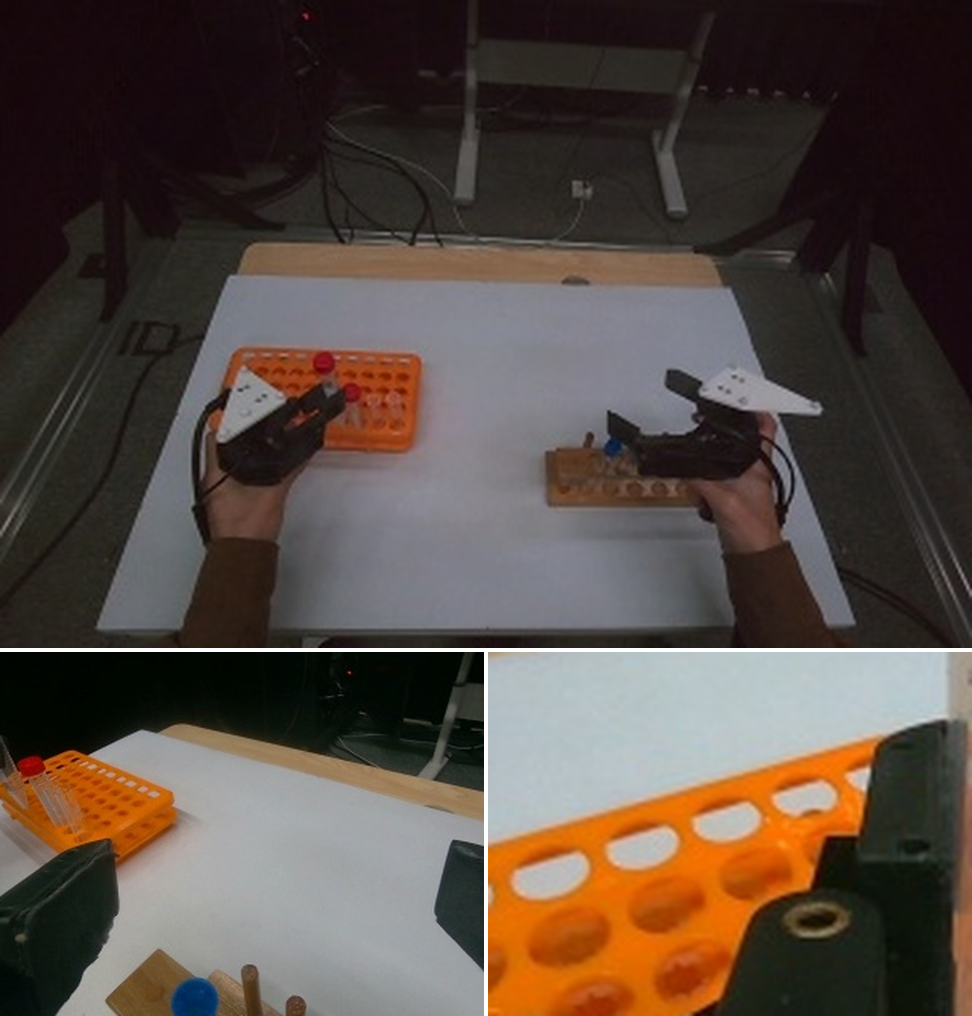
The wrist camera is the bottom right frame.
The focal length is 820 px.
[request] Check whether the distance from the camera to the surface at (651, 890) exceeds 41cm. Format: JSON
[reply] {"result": false}
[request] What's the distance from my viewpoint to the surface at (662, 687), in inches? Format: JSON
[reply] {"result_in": 14.2}
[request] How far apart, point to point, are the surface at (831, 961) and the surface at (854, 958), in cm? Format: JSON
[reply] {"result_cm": 0.2}
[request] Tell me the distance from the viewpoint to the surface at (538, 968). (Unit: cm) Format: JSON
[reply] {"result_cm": 20.0}
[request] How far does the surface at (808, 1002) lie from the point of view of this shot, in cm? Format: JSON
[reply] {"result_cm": 6.3}
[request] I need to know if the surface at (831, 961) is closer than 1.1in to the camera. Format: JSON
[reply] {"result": false}
